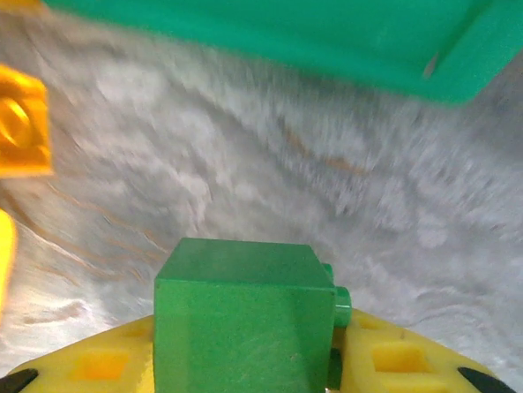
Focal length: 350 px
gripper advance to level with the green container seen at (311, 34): 2.9 centimetres
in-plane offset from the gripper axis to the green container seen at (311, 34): right 1.7 centimetres, up 7.3 centimetres
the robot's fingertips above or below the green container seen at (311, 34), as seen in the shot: below
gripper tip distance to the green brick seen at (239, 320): 2.4 centimetres
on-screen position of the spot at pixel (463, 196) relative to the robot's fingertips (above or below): above
